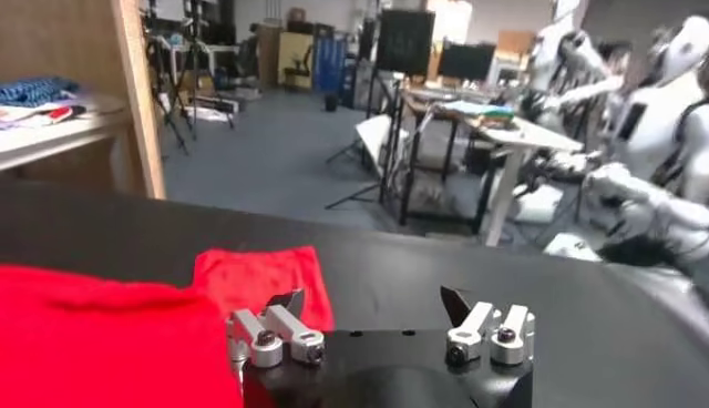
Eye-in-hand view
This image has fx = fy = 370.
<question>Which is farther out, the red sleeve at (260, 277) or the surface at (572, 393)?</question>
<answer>The red sleeve at (260, 277).</answer>
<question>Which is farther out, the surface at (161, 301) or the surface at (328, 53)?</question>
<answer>The surface at (328, 53).</answer>
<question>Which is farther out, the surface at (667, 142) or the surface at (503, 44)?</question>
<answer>The surface at (503, 44).</answer>
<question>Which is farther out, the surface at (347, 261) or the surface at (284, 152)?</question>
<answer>The surface at (284, 152).</answer>
